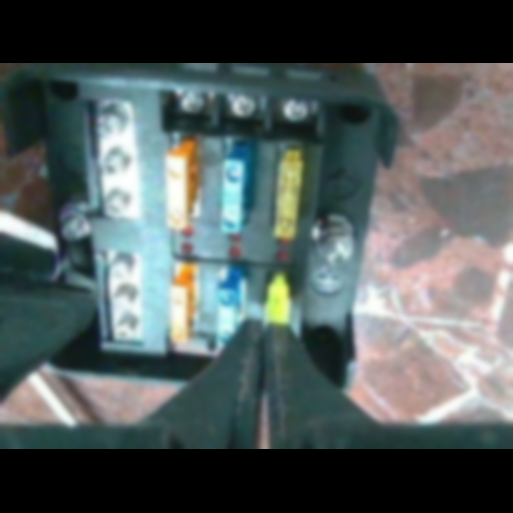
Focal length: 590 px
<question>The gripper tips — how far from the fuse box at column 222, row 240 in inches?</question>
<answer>1.0 inches.</answer>
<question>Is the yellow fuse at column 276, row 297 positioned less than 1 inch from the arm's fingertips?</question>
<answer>Yes.</answer>
